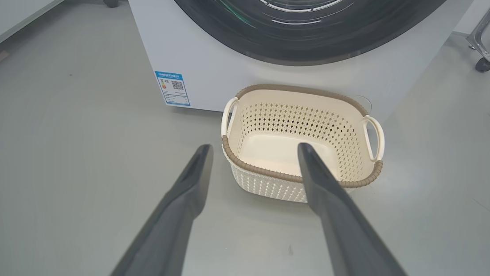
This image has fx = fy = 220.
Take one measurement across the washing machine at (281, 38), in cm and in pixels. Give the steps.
Actual size ≈ 58.3 cm
Edges: (141, 38), (447, 38)
Size in the image = 447 − 141 = 306 px
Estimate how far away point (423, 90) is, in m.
0.767
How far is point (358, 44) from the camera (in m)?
0.355
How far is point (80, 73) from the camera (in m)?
0.709
